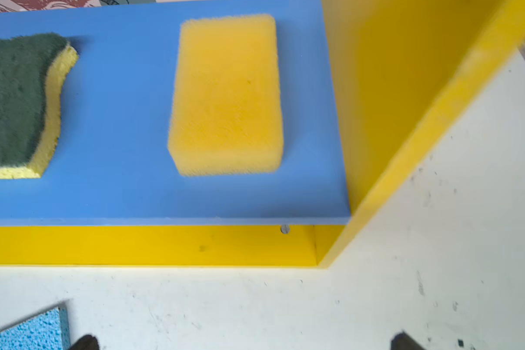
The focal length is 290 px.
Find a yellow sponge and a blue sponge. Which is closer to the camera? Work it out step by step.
Yellow sponge: at (225, 130), depth ≈ 17.5 cm
Blue sponge: at (22, 349), depth ≈ 27.7 cm
Compare the depths: 17.5 < 27.7
Answer: yellow sponge
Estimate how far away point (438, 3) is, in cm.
8.6
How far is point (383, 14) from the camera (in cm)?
12.4
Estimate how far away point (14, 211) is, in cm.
19.3
